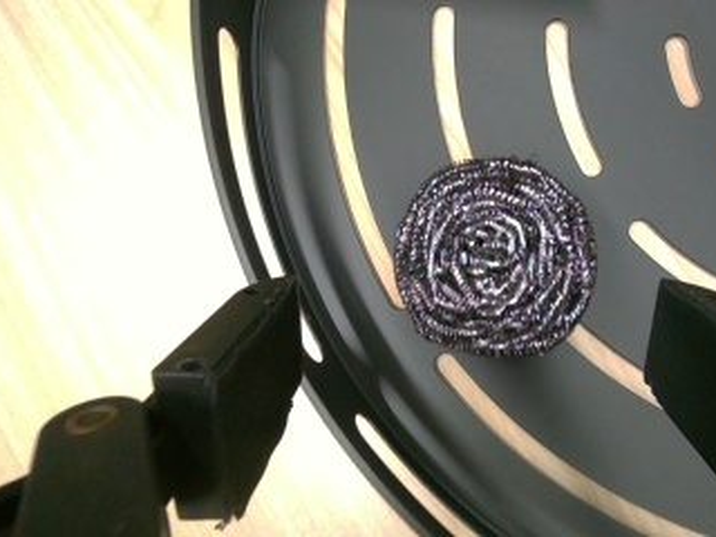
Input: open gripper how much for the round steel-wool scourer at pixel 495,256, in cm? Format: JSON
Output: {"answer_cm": 5.6}
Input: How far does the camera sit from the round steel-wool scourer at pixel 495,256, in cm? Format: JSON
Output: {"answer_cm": 13.2}
